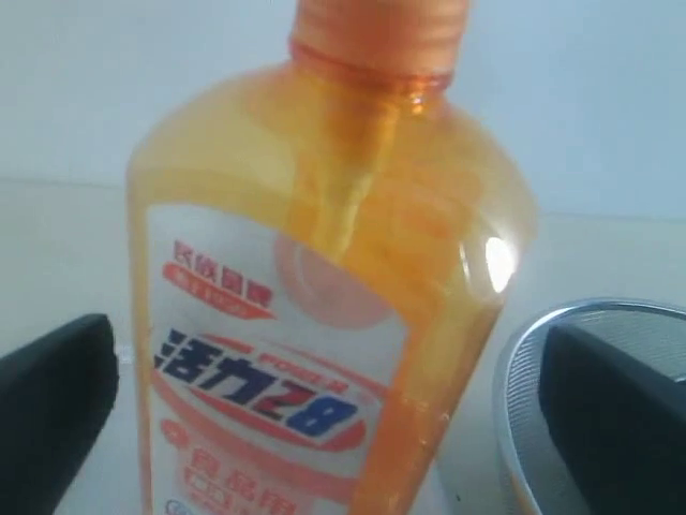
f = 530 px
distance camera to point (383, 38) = 16.1 in
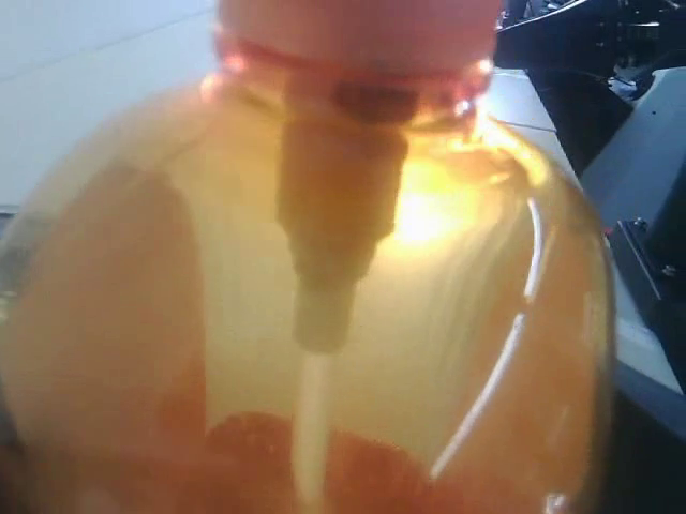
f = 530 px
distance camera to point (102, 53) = 29.8 in
